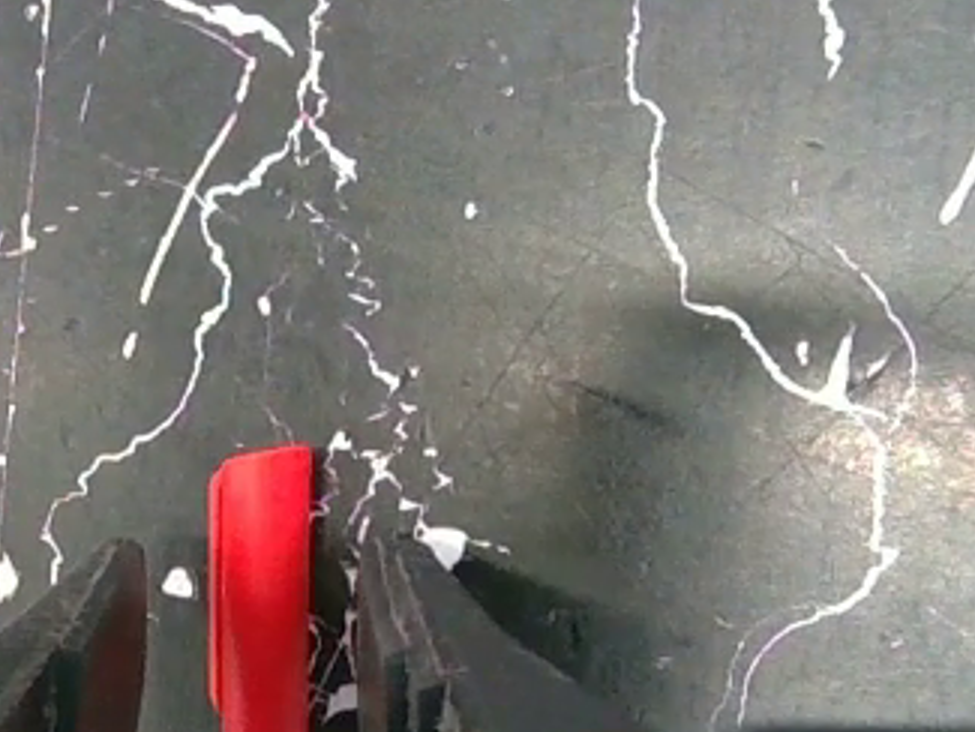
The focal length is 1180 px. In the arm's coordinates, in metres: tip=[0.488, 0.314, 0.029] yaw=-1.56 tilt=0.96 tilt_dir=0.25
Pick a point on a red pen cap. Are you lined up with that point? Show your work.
Red pen cap: pixel (265, 490)
Spot straight below the gripper: (253, 560)
Offset right in the picture ≈ 0.003 m
Offset up in the picture ≈ 0.009 m
Picture right, in the arm's axes = (cos(yaw), sin(yaw)) = (cos(-1.56), sin(-1.56)) = (0.011, -1.000)
Picture up, in the arm's axes = (-sin(yaw), cos(yaw)) = (1.000, 0.011)
Move = offset right * picture right + offset up * picture up = 0.003 * (0.011, -1.000) + 0.009 * (1.000, 0.011) = (0.009, -0.003) m
New position = tip + move = (0.488, 0.314) + (0.009, -0.003) = (0.497, 0.311) m
Distance to move = sqrt(0.009^2 + (-0.003)^2) = 0.009 m
Lined up (within 0.02 m)? 0.009 < 0.02, so yes
